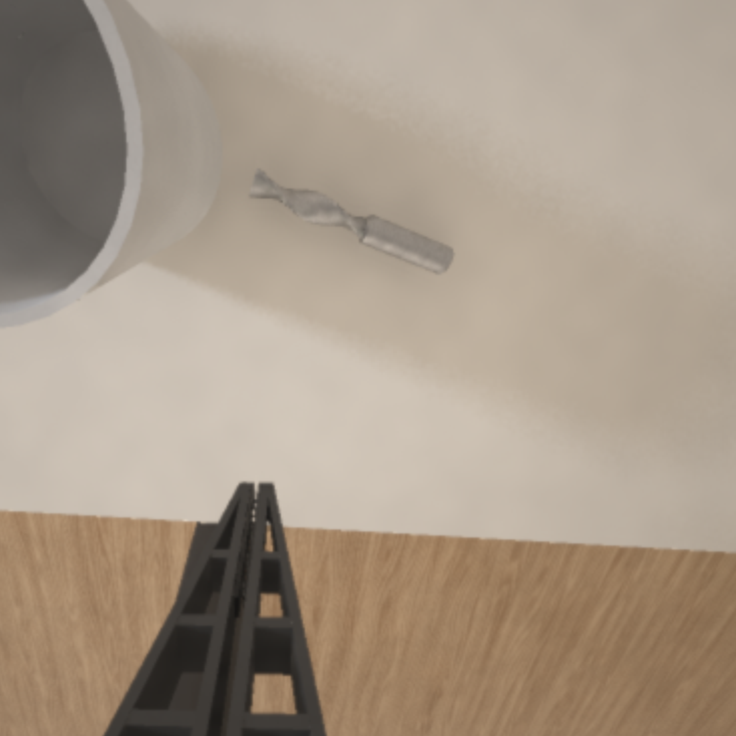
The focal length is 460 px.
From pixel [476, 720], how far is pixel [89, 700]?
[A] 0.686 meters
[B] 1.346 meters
[B]
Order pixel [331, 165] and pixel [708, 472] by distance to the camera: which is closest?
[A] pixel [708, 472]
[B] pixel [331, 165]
[B]
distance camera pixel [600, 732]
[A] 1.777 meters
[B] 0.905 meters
[A]
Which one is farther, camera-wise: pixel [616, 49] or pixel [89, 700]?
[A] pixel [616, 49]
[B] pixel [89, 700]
[B]
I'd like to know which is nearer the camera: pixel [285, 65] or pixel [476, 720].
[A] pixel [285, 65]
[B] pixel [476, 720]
[A]
